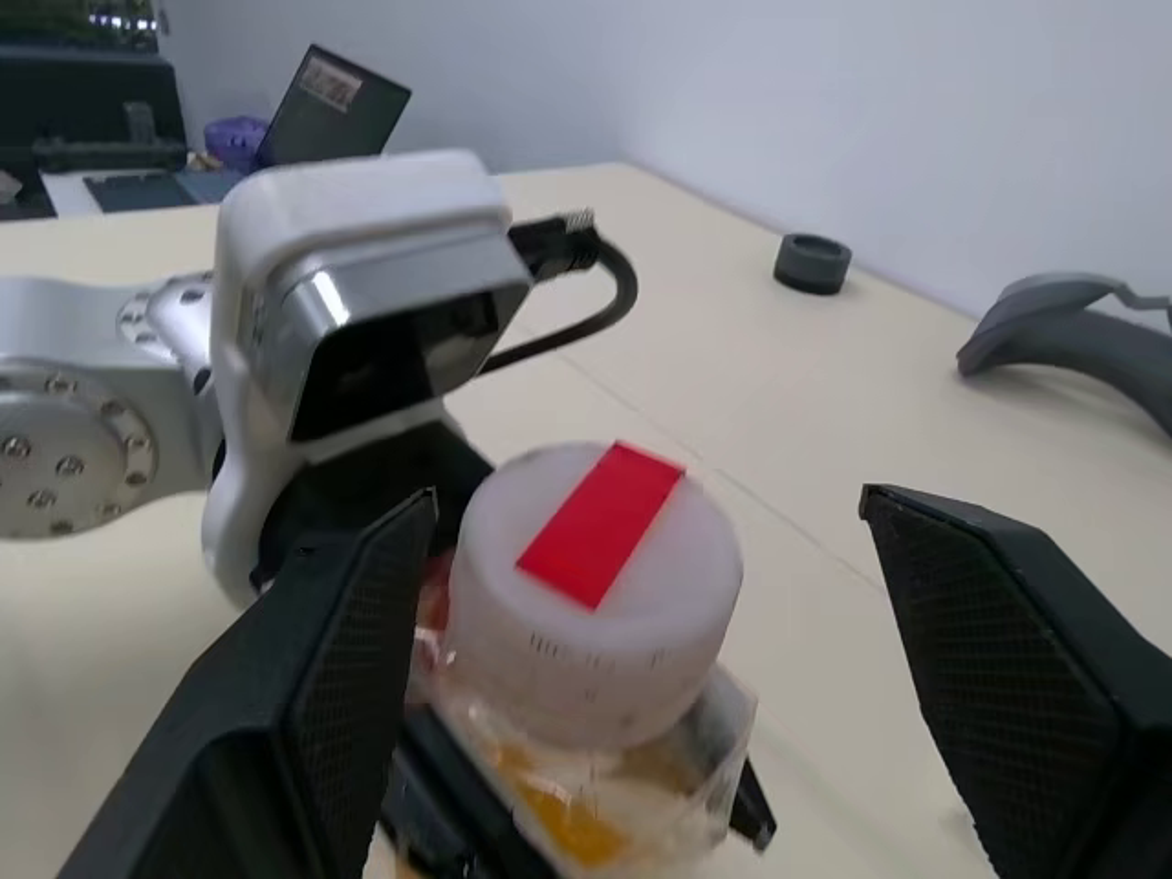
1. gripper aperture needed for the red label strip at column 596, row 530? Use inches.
About 0.5 in across.
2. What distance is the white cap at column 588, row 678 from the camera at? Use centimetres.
9.6 cm from the camera.
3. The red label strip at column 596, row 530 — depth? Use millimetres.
106 mm or so.
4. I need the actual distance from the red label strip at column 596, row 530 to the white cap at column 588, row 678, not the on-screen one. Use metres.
About 0.021 m apart.
